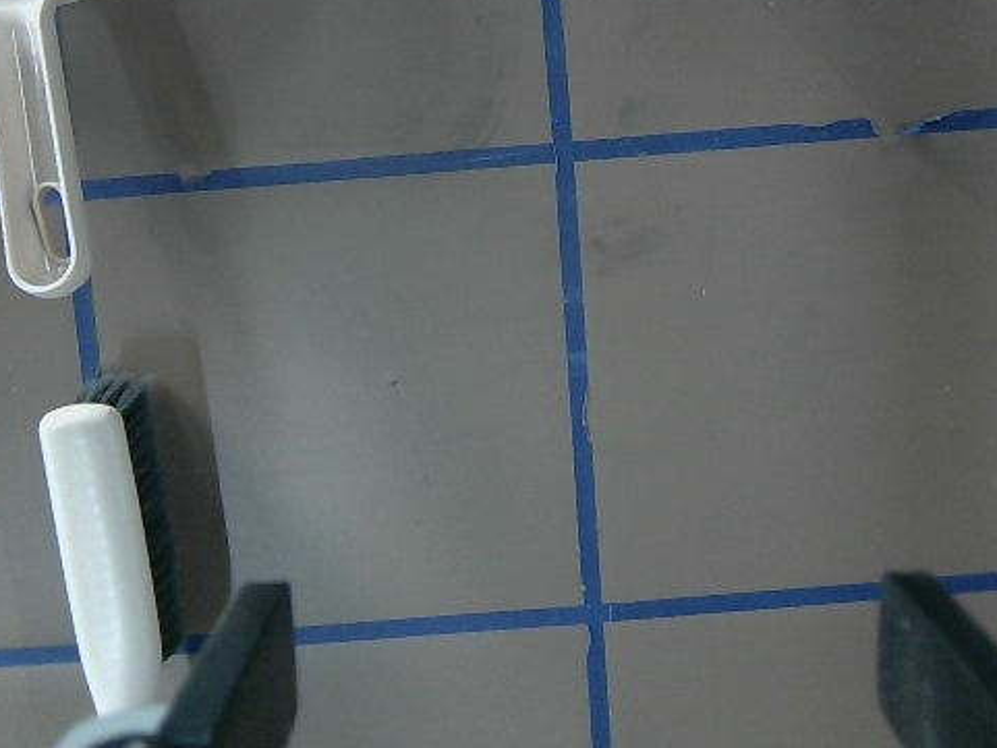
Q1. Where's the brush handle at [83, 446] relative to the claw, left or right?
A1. left

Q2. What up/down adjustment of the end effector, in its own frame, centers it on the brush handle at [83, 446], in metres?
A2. down by 0.054

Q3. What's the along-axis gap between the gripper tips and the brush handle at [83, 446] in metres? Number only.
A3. 0.265

